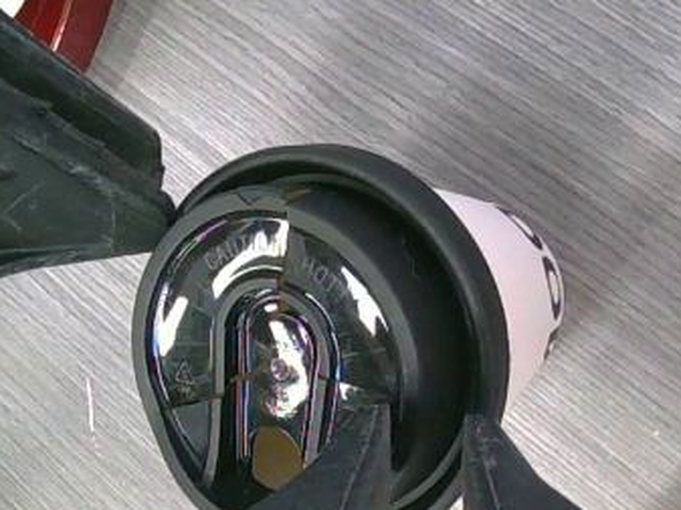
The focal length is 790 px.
Range to the lid at (253,341) (mm)? Just the number. 164
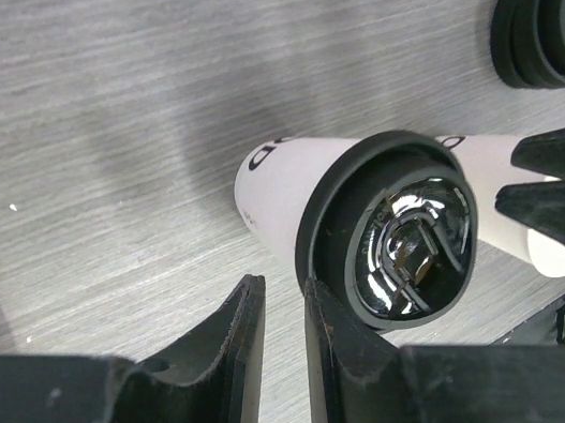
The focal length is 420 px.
Range to the lidded cup at (399,229) (mm)? Just the number. 162
